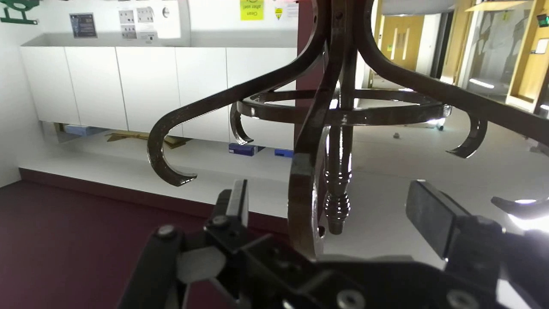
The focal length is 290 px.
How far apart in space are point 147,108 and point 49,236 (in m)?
1.22

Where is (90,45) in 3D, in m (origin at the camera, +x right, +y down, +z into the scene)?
(-1.784, -1.083, 2.920)

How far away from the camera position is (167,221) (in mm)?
2339

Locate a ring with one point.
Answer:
(386, 116)

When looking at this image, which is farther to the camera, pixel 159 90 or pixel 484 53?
pixel 484 53

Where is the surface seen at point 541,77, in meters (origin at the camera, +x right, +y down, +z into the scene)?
(4.083, -1.155, 4.428)

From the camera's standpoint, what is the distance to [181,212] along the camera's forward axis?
2.43 m

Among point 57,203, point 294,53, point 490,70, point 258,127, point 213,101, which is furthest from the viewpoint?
point 490,70

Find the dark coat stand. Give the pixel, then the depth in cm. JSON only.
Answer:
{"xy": [339, 162], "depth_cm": 44.1}

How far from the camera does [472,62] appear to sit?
7687 millimetres

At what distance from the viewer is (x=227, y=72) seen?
2.22 m

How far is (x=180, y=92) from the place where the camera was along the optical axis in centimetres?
240.8

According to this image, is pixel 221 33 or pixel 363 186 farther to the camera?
pixel 363 186

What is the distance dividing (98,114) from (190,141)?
34.91 inches

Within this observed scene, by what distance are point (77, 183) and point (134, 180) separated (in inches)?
22.36

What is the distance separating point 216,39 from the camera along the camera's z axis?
245.8cm

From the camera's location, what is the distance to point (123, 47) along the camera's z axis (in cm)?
247.5

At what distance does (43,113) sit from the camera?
3051 mm

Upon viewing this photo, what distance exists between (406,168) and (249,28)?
2.40 meters
